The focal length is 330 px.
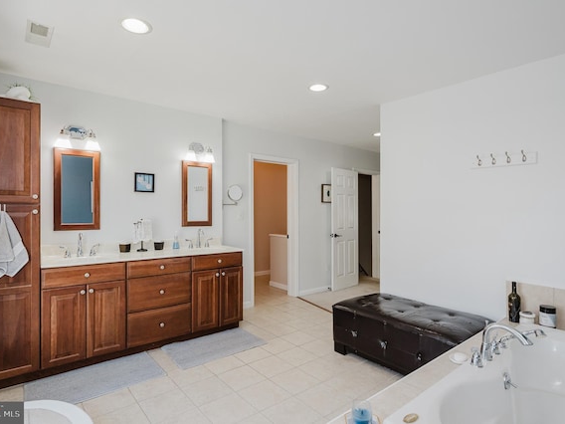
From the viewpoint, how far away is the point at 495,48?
7.78 ft

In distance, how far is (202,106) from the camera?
363cm

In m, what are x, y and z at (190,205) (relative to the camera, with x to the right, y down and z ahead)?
(-1.08, -0.08, 3.85)

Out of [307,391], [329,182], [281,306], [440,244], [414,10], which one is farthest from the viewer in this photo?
[329,182]

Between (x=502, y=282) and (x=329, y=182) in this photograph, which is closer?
(x=502, y=282)

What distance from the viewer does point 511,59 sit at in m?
2.54

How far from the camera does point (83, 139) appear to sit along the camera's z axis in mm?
3104

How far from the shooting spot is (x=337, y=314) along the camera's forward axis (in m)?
3.06

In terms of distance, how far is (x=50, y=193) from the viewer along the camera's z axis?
9.70 feet

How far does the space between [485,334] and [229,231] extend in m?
3.09

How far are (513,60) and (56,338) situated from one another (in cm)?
413

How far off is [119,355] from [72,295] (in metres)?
0.73

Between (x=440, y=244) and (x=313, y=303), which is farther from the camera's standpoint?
(x=313, y=303)

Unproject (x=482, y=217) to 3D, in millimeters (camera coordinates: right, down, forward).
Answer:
(1700, 47, 2856)

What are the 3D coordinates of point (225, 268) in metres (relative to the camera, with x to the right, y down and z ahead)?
(-0.63, 0.61, 3.59)

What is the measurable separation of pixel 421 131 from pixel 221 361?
285cm

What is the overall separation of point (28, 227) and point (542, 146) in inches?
154

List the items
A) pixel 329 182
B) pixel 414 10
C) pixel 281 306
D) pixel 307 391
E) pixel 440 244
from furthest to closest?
pixel 329 182 → pixel 281 306 → pixel 440 244 → pixel 307 391 → pixel 414 10

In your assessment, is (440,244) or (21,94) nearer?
(21,94)

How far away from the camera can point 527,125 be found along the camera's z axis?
2.61 m

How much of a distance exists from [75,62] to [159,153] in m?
1.23

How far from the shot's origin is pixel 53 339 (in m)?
2.53

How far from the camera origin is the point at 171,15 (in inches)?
76.4
